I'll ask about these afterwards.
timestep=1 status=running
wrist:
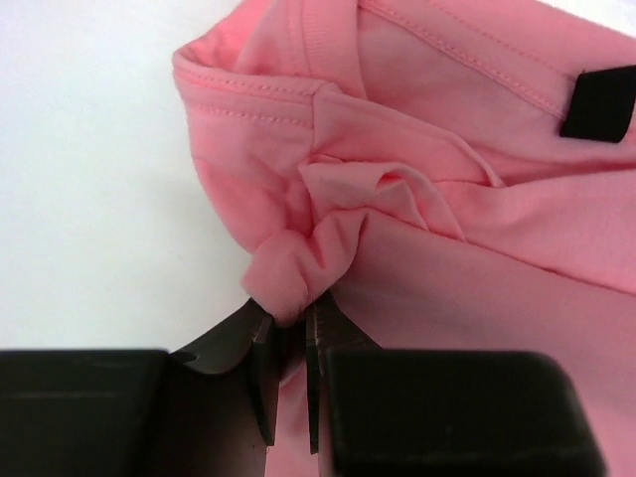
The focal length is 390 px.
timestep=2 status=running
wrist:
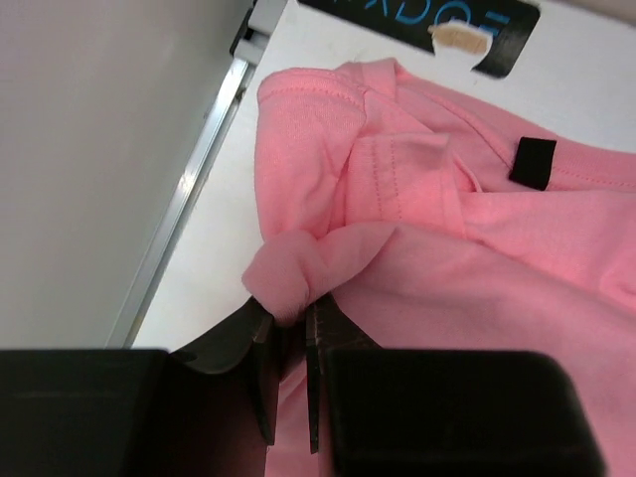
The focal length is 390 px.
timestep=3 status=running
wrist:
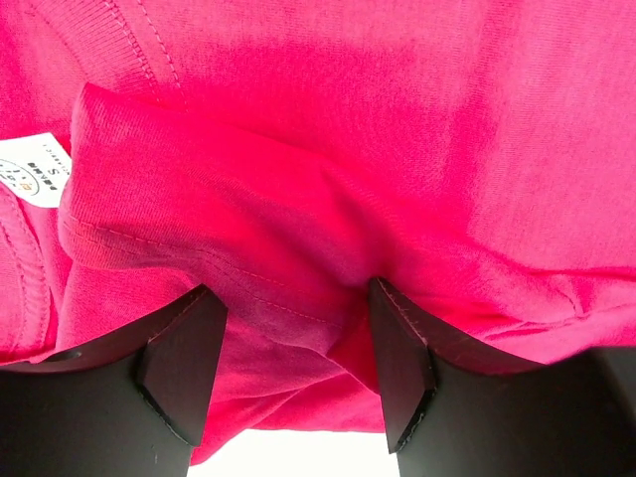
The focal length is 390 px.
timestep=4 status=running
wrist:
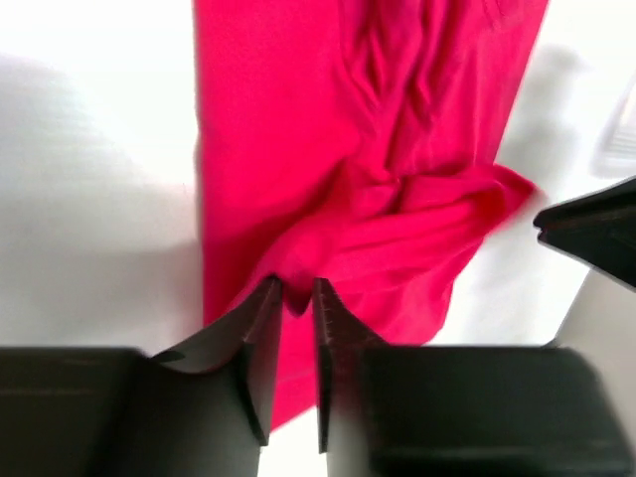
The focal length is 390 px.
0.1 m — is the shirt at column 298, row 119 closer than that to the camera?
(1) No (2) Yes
1
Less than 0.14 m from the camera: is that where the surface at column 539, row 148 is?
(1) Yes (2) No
2
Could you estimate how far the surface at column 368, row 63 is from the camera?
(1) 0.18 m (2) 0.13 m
1
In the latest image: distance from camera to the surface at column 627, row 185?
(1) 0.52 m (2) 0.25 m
2
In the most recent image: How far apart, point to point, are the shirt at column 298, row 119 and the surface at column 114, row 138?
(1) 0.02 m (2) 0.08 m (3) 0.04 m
2
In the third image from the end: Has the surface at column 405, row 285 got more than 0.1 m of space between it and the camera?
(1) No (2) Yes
2
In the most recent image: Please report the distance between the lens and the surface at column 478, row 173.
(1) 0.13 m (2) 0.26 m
2
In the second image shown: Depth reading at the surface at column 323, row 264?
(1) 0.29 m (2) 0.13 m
2
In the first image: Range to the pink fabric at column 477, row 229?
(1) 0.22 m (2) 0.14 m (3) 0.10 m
2
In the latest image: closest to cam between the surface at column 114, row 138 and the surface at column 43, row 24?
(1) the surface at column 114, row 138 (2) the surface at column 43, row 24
2
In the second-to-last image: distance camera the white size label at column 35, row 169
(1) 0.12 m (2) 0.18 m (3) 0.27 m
1
